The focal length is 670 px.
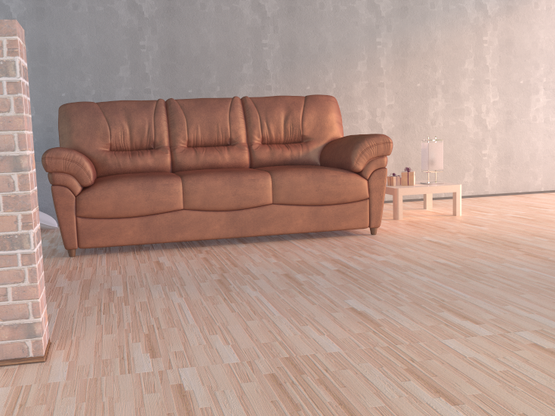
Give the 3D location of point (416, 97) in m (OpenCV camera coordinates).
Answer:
(1.27, -1.01, 6.24)

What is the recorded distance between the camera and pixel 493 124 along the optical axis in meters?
6.46

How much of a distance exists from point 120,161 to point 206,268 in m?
1.39

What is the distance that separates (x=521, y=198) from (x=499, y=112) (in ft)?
2.79

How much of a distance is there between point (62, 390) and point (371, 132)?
4.72 m

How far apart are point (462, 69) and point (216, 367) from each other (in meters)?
5.04

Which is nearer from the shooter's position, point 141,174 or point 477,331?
point 477,331

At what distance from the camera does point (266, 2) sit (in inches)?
229

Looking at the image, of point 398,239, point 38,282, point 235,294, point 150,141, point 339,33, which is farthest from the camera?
point 339,33

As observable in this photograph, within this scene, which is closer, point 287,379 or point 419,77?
point 287,379

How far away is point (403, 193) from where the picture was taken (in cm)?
508

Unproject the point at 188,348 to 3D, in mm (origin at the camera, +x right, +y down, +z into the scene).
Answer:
(-293, 462, 2182)

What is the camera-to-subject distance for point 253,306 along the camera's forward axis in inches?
106

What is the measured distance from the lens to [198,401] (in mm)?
1745

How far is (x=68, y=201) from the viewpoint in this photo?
388 centimetres

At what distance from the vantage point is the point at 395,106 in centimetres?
620

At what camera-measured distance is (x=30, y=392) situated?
6.00 ft

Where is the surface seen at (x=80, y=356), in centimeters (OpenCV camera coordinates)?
(-64, 48, 213)

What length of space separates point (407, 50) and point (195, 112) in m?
2.38

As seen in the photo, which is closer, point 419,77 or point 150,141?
point 150,141

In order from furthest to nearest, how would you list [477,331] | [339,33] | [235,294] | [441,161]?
[339,33] → [441,161] → [235,294] → [477,331]

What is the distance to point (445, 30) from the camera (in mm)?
6241

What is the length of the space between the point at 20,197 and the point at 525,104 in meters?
5.58
